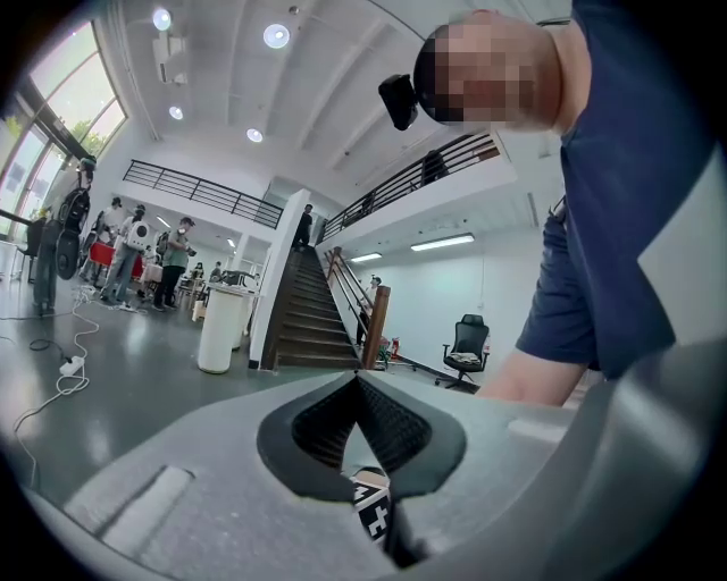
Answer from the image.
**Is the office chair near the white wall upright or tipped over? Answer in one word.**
Upright

**whats closer to the camera the point at <225, 346> or the point at <470, 345>**
point at <225, 346>

**Depth difference? the staircase near <309, 323> vs. the point at <218, 380>. Measure in meters. No need to be exact.**
1.6

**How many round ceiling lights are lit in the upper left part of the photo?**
There are four round ceiling lights lit there.

**Let me know the depth of the point at <391, 267>. Measure in meters. No need to be exact.**
4.4

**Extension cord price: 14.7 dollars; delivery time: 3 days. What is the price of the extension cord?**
The extension cord costs 14.7 dollars.

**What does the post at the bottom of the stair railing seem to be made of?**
Brown wood

